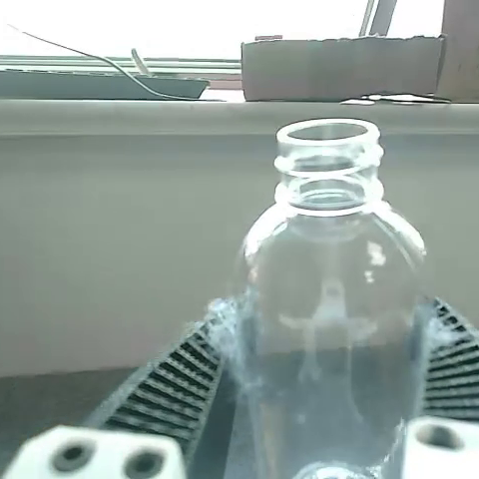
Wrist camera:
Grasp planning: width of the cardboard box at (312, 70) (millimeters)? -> approx. 50 millimeters
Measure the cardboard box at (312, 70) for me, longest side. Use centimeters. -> approx. 17.4 centimeters
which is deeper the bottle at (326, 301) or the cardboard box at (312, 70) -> the cardboard box
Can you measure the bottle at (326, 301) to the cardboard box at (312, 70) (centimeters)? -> approx. 32.9 centimeters
